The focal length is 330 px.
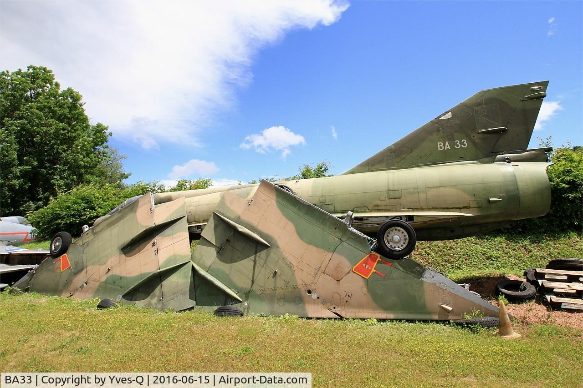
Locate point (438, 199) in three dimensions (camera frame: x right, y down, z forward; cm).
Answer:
(352, 12, 783)

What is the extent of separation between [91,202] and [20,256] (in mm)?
7635

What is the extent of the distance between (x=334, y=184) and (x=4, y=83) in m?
30.6

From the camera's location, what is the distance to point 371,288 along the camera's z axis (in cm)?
600

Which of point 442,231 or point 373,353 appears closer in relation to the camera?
point 373,353

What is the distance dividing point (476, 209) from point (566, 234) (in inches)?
237

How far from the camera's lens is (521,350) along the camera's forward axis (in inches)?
174

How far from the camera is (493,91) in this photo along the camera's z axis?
27.6 ft

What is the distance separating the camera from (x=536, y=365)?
406cm

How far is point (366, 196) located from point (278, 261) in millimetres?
3137

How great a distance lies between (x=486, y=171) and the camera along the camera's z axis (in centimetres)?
777

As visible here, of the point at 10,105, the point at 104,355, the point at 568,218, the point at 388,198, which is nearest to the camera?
the point at 104,355

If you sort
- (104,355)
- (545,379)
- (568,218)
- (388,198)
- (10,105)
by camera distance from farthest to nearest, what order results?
(10,105), (568,218), (388,198), (104,355), (545,379)

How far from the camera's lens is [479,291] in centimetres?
809

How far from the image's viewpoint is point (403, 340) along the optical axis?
4840 mm

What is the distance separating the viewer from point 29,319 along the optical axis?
605 cm

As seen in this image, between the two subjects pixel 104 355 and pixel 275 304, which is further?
pixel 275 304

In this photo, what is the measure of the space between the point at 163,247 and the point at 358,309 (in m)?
4.59

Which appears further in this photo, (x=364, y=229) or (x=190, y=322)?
(x=364, y=229)

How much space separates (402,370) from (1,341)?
5902 millimetres

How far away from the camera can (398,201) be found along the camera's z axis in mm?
8133

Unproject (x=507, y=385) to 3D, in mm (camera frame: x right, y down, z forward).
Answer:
(2428, 2149, 3688)

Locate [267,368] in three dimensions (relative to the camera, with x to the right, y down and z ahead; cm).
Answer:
(-30, 221, 415)
